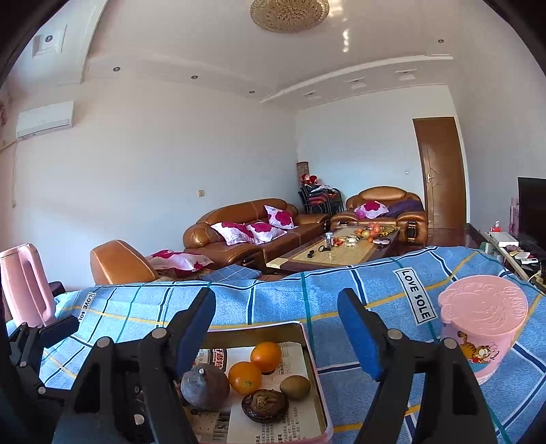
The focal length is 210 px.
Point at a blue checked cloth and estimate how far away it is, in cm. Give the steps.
Position in the image: (234, 272)
Endpoints: (202, 275), (257, 270)
Size in pixels = sqrt((257 - 202)**2 + (275 - 270)**2) = 55 px
Physical size ~ 39.8 cm
Depth = focal length * physical size / size in pixels = 210 * 39.8 / 55 = 152.0 cm
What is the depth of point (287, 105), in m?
3.819
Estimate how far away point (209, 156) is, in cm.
274.3
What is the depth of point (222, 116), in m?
2.870
